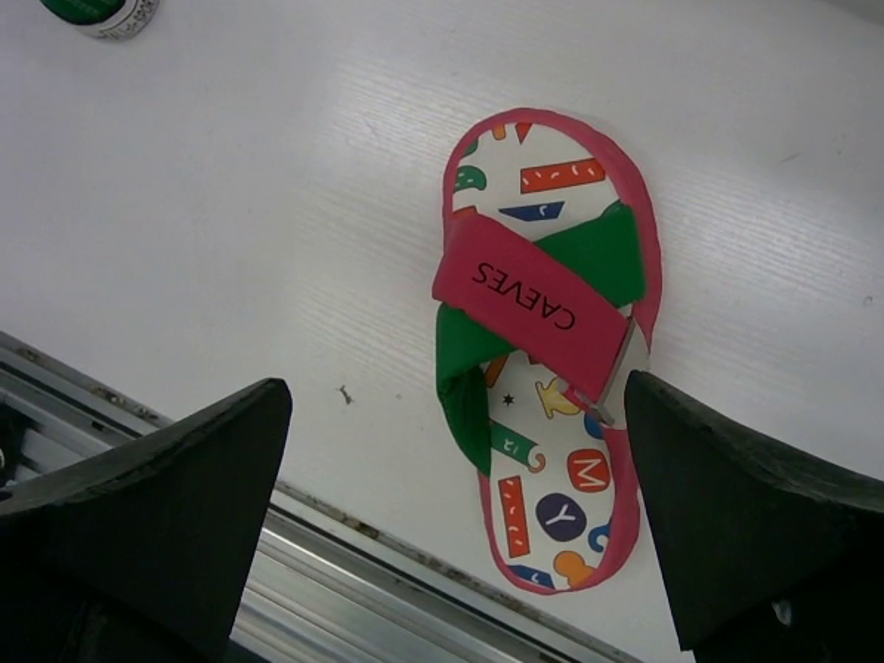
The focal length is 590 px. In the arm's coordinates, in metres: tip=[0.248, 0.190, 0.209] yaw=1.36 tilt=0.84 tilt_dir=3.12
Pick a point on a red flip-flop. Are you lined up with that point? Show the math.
Red flip-flop: pixel (547, 285)
Spot straight below the gripper: (511, 347)
Error right in the picture ≈ 0.014 m
Error up in the picture ≈ 0.025 m
Picture right, in the arm's axes = (cos(yaw), sin(yaw)) = (cos(1.36), sin(1.36)) = (0.209, 0.978)
Picture up, in the arm's axes = (-sin(yaw), cos(yaw)) = (-0.978, 0.209)
Move = error right · picture right + error up · picture up = 0.014 · (0.209, 0.978) + 0.025 · (-0.978, 0.209) = (-0.022, 0.019) m
Goal = tip + move = (0.248, 0.190) + (-0.022, 0.019) = (0.226, 0.209) m
Distance to move = √((-0.022)² + 0.019²) = 0.029 m
Lined up (within 0.02 m)? 0.029 ≥ 0.02, so no
